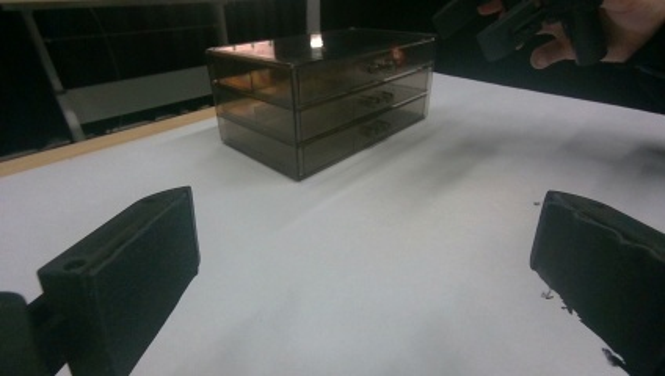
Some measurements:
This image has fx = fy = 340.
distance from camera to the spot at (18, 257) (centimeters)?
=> about 23.4 cm
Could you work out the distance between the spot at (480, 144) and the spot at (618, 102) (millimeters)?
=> about 342 mm
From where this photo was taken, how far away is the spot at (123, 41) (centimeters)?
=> about 165.2 cm
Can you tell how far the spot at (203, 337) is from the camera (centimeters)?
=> about 18.2 cm
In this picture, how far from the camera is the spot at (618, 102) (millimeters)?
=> about 544 mm
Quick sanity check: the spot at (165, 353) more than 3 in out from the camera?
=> yes
